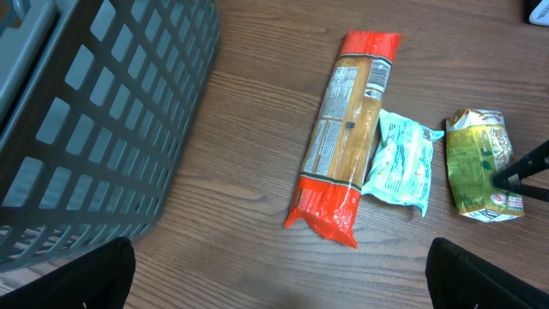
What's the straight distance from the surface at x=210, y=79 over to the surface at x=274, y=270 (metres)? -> Around 0.289 m.
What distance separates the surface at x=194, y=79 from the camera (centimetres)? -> Around 35.1 cm.
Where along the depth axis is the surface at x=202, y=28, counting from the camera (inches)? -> Around 13.3 in.
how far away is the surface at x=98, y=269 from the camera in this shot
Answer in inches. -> Around 3.1 in.
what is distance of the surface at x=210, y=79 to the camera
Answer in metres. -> Around 0.427 m.
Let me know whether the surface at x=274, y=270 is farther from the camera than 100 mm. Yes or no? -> Yes.
